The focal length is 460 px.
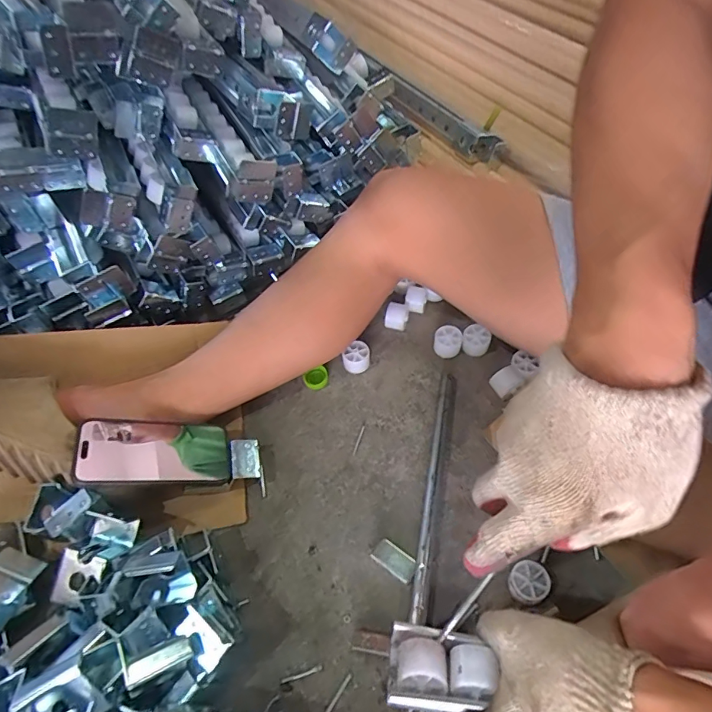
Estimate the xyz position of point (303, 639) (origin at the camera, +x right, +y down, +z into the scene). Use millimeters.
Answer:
(-50, 269, 440)

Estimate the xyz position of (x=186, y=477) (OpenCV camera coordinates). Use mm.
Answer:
(-174, 124, 475)

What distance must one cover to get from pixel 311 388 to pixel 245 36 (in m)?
0.46

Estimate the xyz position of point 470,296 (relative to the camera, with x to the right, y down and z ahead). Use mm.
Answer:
(130, -67, 527)

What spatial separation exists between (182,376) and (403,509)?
28.8cm

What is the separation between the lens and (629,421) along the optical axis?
211 mm

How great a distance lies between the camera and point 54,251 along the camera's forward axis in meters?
0.57

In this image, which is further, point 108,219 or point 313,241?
point 313,241

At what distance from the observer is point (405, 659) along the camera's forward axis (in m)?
0.32

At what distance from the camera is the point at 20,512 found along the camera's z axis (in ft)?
1.72

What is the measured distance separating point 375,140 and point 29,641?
633 millimetres

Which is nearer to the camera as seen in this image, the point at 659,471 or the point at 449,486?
the point at 659,471

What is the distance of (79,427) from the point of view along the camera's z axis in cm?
46.9

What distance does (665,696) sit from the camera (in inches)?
9.64

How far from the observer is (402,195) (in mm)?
516

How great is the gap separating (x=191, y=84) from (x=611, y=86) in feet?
1.91

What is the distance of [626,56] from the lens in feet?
0.87

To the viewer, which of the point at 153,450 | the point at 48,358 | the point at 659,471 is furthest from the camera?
the point at 48,358

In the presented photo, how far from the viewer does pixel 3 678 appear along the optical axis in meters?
0.35

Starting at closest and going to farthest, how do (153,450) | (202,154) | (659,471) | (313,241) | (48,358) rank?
(659,471) → (153,450) → (48,358) → (202,154) → (313,241)

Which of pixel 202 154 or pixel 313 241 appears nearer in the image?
pixel 202 154

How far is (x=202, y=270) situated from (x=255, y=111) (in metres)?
0.21

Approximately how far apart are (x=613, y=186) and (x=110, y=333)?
0.53 metres
